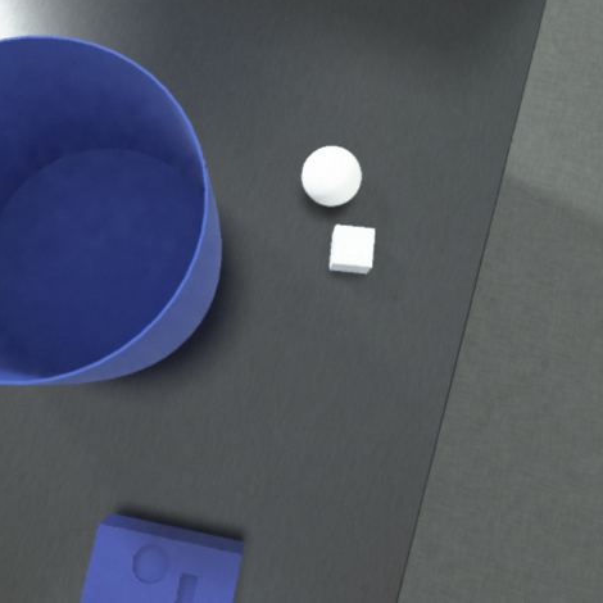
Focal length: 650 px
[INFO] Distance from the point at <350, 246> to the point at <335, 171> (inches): 2.8 in
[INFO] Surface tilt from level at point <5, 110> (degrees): 89°
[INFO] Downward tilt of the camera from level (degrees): 82°
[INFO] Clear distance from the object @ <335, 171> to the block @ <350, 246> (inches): 0.9 in
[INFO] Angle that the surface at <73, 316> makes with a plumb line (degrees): 90°
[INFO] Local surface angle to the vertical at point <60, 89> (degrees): 1°
